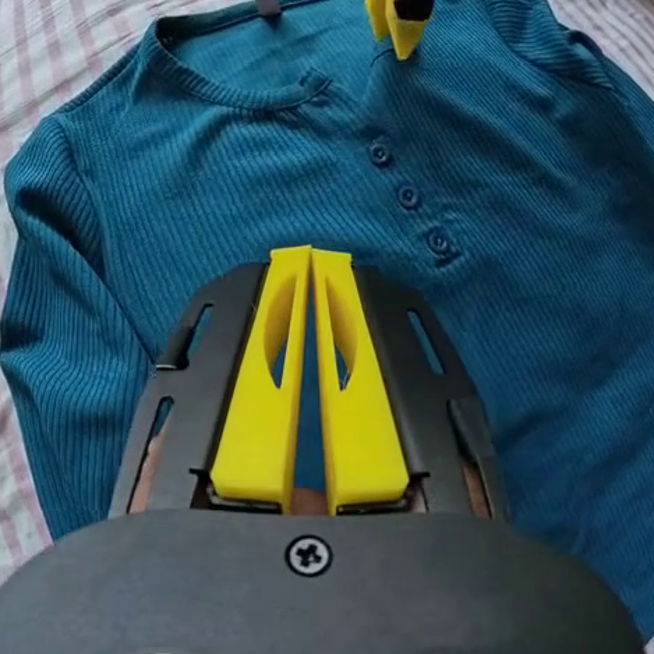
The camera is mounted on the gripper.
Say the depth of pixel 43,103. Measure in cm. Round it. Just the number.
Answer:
32
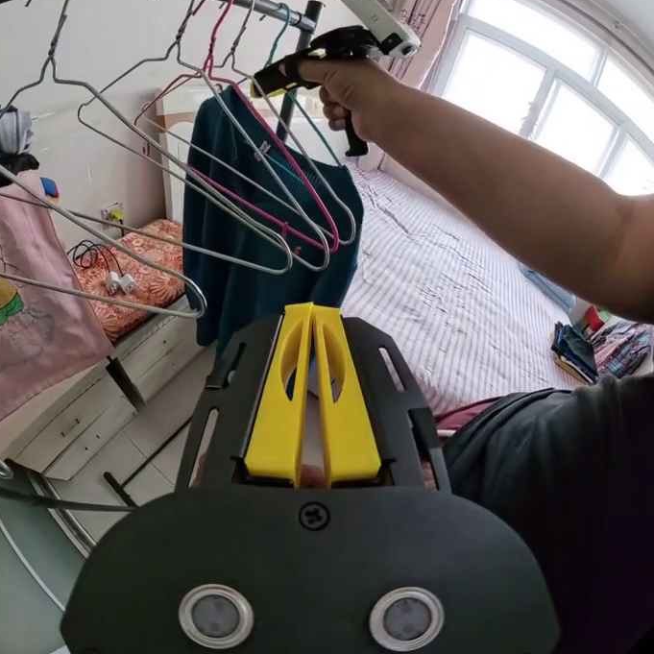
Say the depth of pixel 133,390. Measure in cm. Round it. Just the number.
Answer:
141
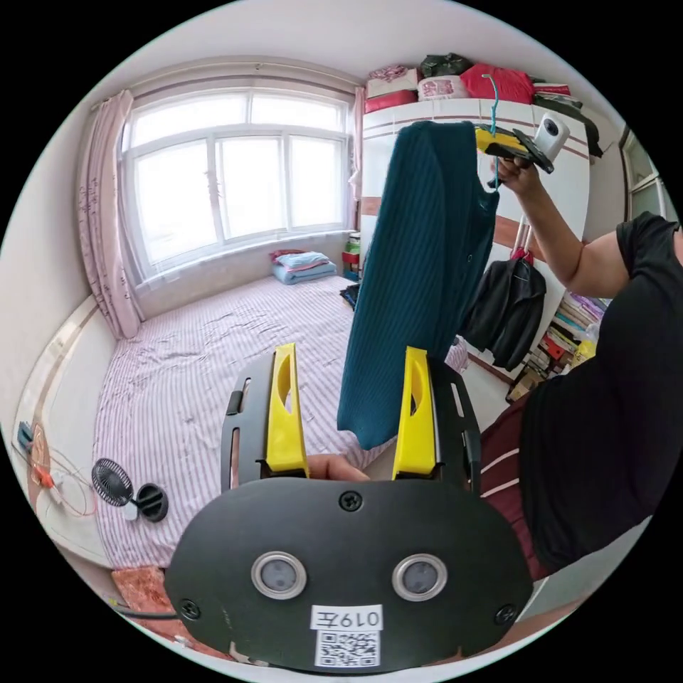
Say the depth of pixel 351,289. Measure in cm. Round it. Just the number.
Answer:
202
